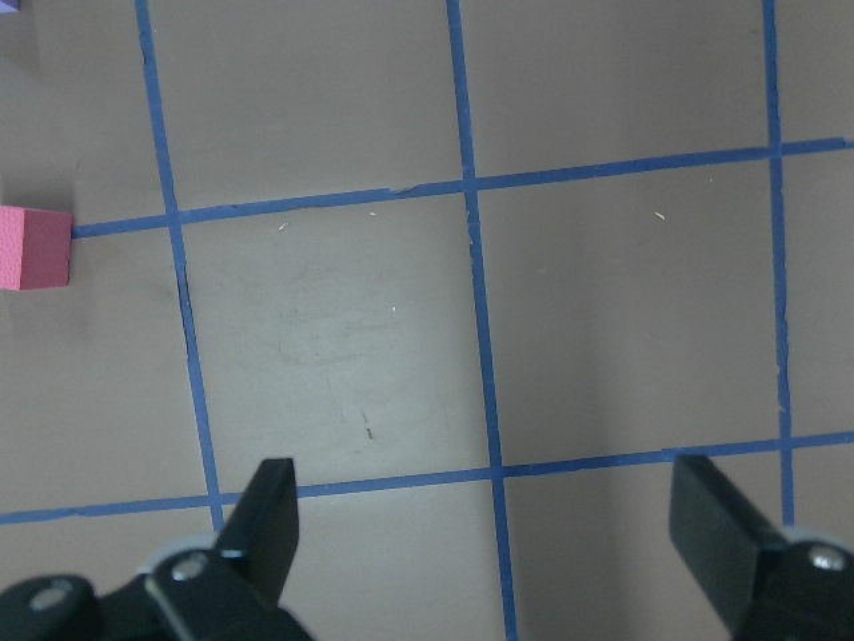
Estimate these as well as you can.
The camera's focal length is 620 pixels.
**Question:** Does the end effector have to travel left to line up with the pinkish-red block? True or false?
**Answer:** true

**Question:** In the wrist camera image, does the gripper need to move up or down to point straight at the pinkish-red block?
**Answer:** up

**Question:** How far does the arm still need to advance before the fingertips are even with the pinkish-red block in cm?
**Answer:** about 30.8cm

